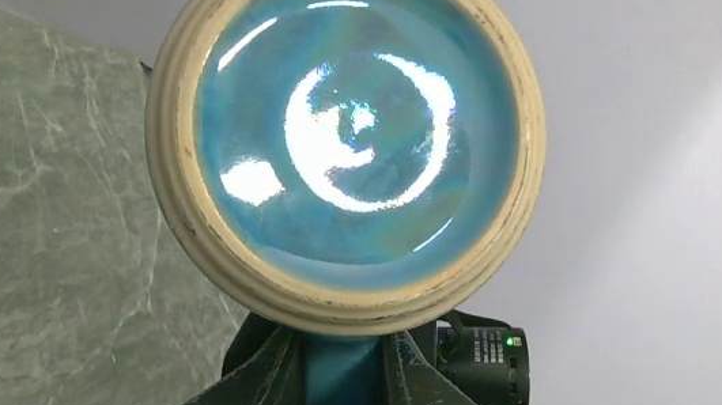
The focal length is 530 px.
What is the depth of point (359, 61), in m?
0.105
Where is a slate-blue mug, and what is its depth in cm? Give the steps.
Pixel: (346, 131)
Edges: (201, 269), (534, 73)
Apparent size = sqrt((534 - 201)^2 + (269 - 73)^2) = 386 px
Physical size: about 8.0 cm
Distance from the camera = focal length * physical size / apparent size = 530 * 8.0 / 386 = 11.0 cm
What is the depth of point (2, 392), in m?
0.468
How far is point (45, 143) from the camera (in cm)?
61.0
